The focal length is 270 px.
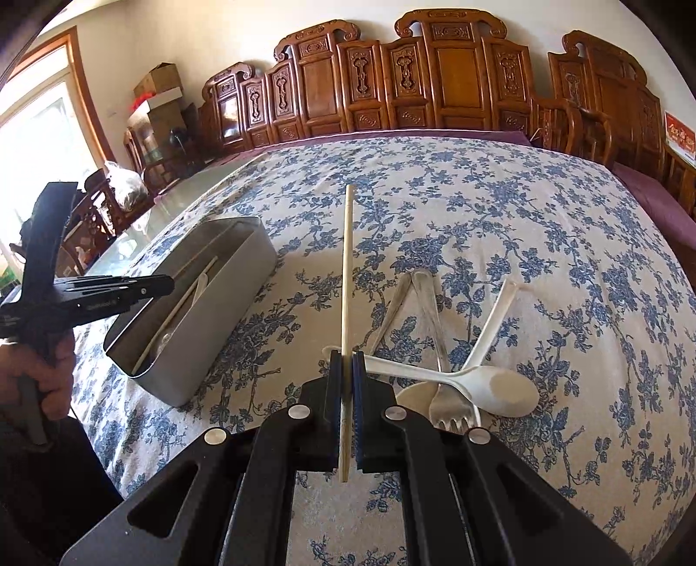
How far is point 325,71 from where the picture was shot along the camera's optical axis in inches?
40.79

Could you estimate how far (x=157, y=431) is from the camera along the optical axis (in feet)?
0.566

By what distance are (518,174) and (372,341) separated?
0.391 metres

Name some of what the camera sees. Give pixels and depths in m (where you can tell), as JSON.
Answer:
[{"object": "tray", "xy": [217, 330], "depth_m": 0.218}, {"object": "white plastic spoon", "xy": [500, 389], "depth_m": 0.133}, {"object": "metal fork", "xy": [443, 405], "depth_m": 0.146}, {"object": "cream chopstick", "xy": [346, 270]}]

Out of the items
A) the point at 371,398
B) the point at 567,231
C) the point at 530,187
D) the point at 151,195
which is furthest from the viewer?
the point at 151,195

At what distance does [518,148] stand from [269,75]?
1458mm

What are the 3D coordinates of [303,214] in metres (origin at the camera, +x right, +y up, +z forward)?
(-0.061, 0.113, 0.368)

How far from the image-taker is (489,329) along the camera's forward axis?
15.9cm

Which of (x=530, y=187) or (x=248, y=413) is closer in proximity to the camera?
(x=248, y=413)

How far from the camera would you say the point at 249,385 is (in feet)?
0.640

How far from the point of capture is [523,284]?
0.204m

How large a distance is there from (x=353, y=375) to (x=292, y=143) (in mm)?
1462

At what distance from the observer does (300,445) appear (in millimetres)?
73

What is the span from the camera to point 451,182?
1.175 ft

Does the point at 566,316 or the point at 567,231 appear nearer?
the point at 566,316

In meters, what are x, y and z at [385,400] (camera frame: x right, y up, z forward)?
(0.014, -0.037, 0.089)

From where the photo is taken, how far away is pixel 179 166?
1.463m

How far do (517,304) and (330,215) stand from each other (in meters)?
0.255
